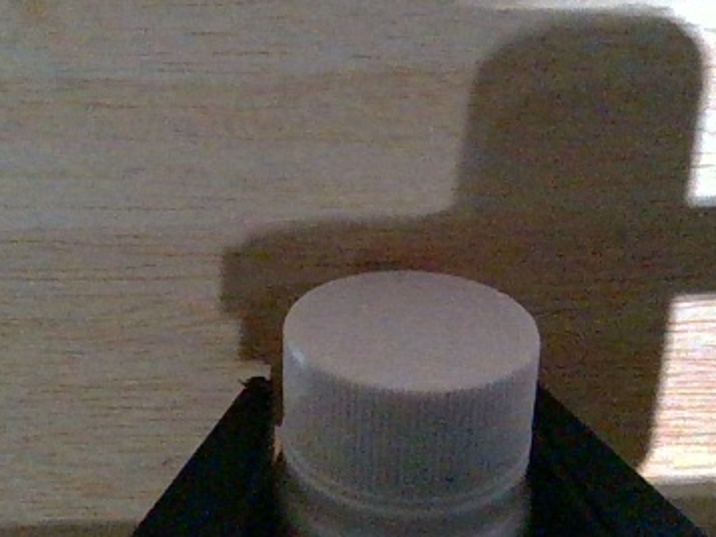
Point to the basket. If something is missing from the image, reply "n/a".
n/a
Give a pixel on a medicine bottle, and its distance along the optical axis in cm. If something is missing from the image, reply "n/a".
(408, 363), 8 cm
what is distance of the point at (89, 421) to the camera
Estimated at 11 cm.
The point at (53, 39) is how far from the camera?
8 cm.
